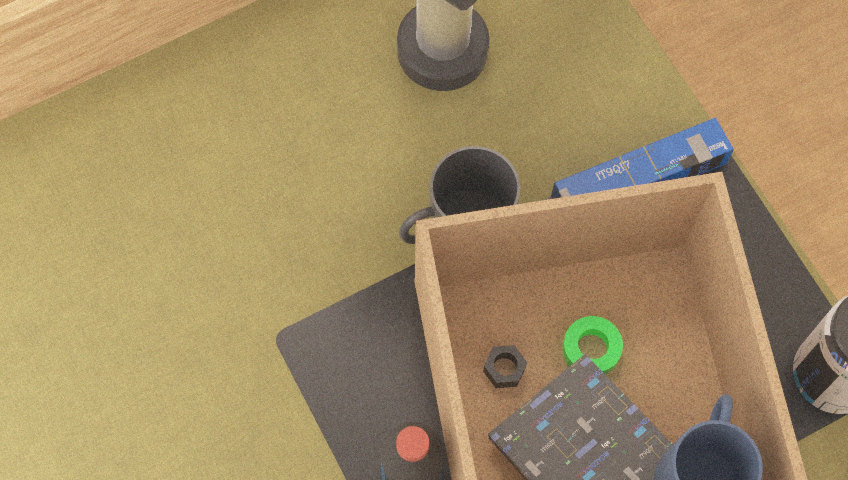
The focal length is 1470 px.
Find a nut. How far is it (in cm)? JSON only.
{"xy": [507, 354], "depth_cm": 151.0}
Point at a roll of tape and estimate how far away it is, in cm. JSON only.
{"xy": [598, 330], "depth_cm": 151.7}
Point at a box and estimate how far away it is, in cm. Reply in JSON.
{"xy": [655, 162], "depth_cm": 156.8}
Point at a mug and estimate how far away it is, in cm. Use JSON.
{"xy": [712, 451], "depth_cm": 142.5}
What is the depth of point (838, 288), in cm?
255.5
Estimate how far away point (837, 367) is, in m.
1.400
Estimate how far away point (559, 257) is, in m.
1.535
